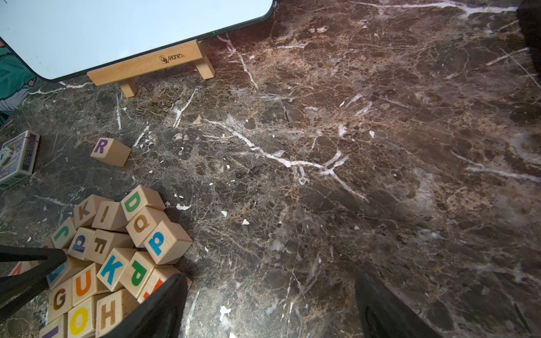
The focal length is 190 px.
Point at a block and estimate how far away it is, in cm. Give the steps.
Location: (168, 242)
Opposite edges: (153, 230), (181, 255)
Apparent size = √((181 - 153)² + (255 - 230)²) = 38 px
Actual size ≈ 3.9 cm
Distance from the camera = focal length · actual size / apparent size = 190 · 3.9 / 38 = 19.5 cm
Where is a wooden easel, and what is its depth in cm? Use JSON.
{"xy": [190, 52], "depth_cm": 25.4}
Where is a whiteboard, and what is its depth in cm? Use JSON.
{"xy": [66, 37], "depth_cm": 27.4}
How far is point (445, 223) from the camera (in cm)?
16.3
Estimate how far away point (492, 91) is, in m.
0.19
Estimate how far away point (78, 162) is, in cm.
31.4
